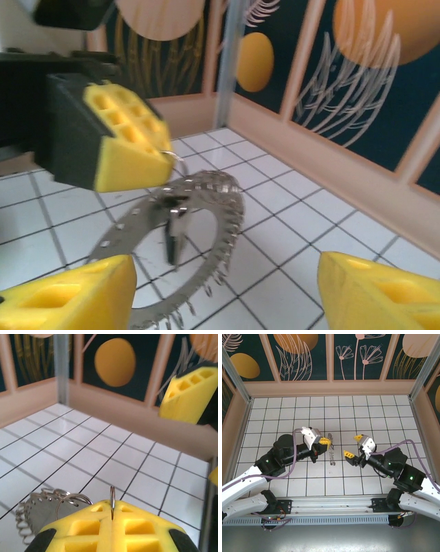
The tiny slim key at [170, 242] sits 6in from the camera.
To bring the tool in line with the tiny slim key at [170, 242], nudge it left.
